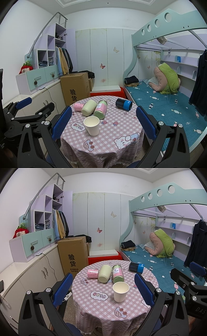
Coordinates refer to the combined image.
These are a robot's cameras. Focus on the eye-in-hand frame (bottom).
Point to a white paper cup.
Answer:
[120, 291]

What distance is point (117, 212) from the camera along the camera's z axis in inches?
69.88

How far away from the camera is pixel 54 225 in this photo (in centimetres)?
116.3

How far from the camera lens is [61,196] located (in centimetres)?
137.2

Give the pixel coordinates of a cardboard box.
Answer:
(74,256)

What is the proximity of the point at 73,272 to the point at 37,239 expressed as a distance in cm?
84.0

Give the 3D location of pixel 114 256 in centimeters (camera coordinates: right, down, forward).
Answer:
(24.8, 12.5, 173.2)

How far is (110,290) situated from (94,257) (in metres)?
1.317

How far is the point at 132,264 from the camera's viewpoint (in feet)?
1.817

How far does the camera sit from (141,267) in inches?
20.27

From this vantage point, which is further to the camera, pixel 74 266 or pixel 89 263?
pixel 89 263

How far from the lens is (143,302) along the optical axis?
295mm

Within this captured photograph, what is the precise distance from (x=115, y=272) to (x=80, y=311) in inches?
11.96

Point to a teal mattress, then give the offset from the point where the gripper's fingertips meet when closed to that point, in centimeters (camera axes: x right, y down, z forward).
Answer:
[161,263], offset (105.1, 19.3, 99.9)

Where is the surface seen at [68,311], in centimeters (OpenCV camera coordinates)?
(-50.9, 87.5, 80.5)

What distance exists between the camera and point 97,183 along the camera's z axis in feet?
4.757

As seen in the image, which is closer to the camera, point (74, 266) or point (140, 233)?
point (74, 266)

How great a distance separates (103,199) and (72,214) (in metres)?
0.835

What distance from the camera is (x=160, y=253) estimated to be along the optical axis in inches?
52.88

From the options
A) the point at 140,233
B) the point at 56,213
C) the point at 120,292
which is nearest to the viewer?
the point at 120,292

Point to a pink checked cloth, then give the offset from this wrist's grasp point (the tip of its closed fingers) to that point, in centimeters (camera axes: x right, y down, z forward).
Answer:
(103, 305), offset (0.2, 22.2, 18.3)
